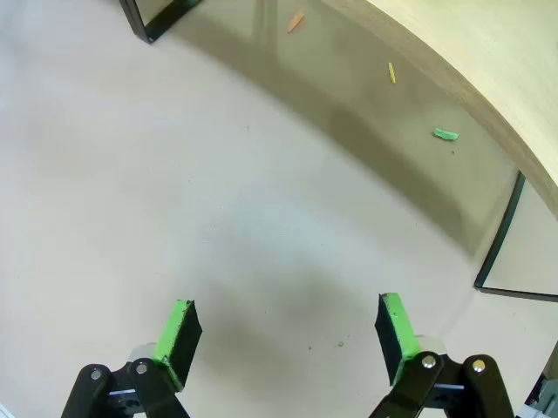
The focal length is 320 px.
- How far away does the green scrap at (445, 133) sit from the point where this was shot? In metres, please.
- Estimated at 0.258 metres.
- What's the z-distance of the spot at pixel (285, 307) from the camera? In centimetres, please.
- Maybe 22.5 centimetres.
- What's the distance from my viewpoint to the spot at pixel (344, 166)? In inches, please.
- Somewhere near 9.6 inches.
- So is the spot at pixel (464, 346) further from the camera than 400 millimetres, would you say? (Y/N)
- N.
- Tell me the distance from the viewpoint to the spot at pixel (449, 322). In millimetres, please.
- The camera is 237 millimetres from the spot at pixel (449, 322).
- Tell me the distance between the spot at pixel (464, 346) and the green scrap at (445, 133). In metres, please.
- roughly 0.194 metres
